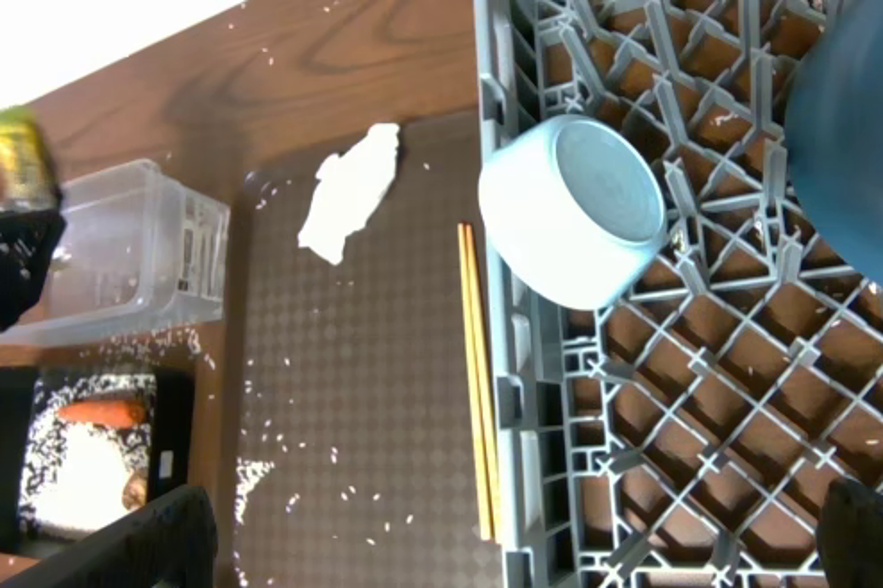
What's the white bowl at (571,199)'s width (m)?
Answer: 0.105 metres
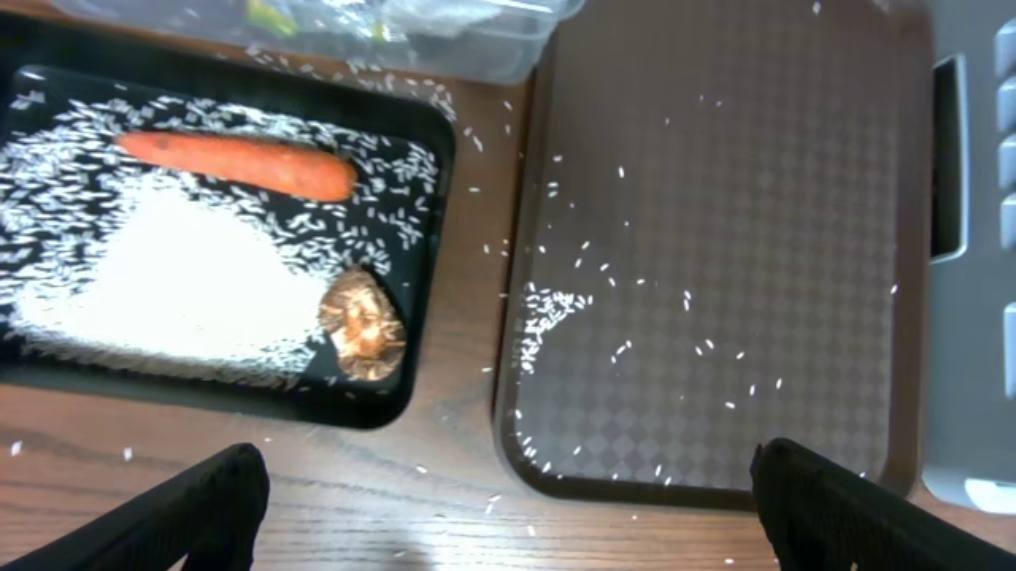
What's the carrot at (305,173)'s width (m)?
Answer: 0.025 metres
